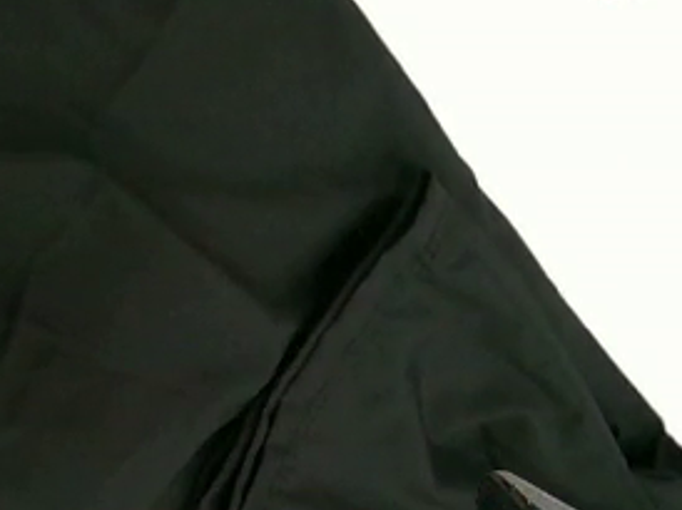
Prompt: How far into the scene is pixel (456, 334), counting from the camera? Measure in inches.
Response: 17.0 inches

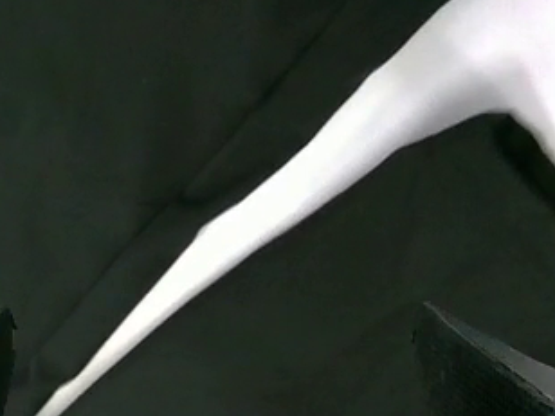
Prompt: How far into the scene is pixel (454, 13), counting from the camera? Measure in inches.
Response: 9.6 inches

